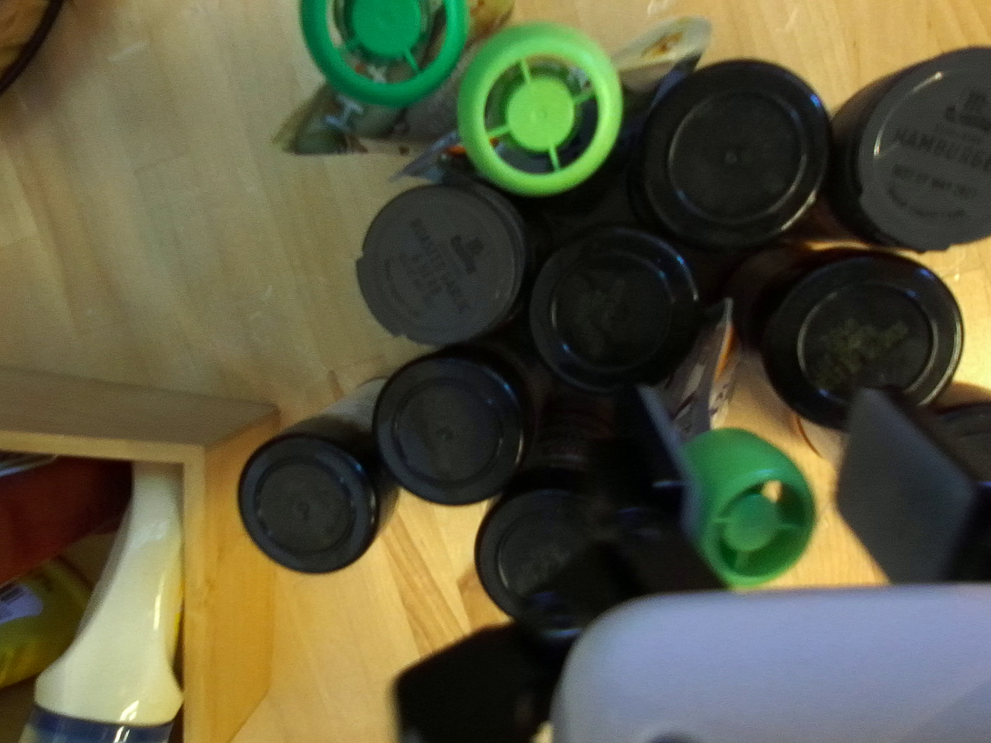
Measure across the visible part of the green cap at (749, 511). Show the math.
True size: about 3.2 cm
Opposite edges: (696, 436), (789, 567)
Size in the image = sqrt((789 - 696)^2 + (567 - 436)^2) = 161 px
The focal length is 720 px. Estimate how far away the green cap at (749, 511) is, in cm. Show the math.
Distance from the camera = focal length * true size / size in the image = 720 * 3.2 / 161 = 14.3 cm
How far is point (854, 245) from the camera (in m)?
0.182
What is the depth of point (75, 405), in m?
0.297
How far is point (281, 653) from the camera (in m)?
0.351
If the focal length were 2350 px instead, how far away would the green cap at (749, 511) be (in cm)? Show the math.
Distance from the camera = focal length * true size / size in the image = 2350 * 3.2 / 161 = 46.7 cm
